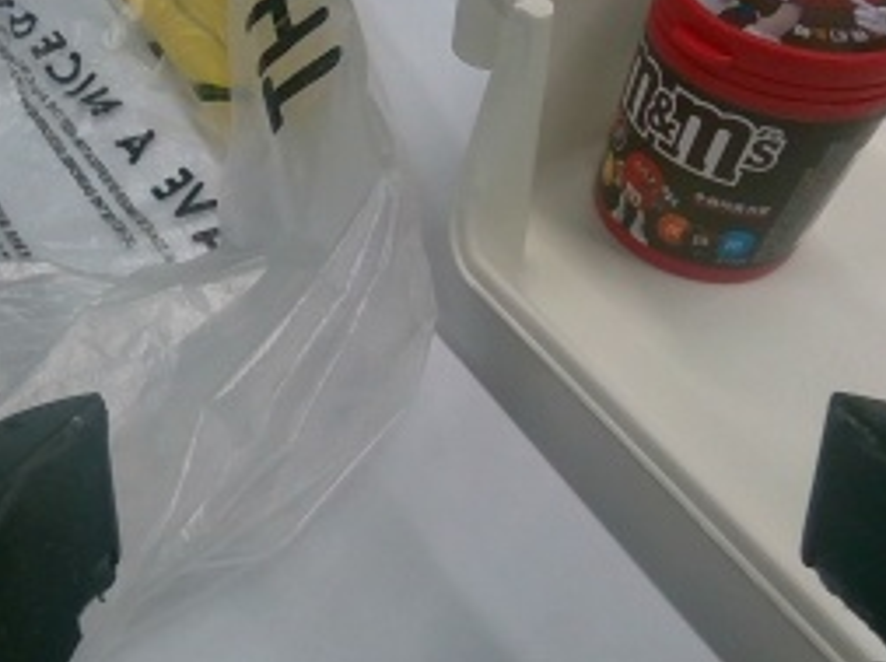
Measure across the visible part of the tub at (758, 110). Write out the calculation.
Real size ≈ 6.0 cm
Opposite edges: (631, 66), (867, 142)
Size in the image = sqrt((867 - 631)^2 + (142 - 66)^2) = 248 px
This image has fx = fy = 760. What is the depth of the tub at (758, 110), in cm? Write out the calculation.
Depth = focal length * real size / size in the image = 760 * 6.0 / 248 = 18.4 cm
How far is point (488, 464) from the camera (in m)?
0.186
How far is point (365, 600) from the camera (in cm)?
16.6
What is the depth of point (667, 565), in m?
0.172
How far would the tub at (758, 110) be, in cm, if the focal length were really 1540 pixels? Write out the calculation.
Depth = focal length * real size / size in the image = 1540 * 6.0 / 248 = 37.3 cm
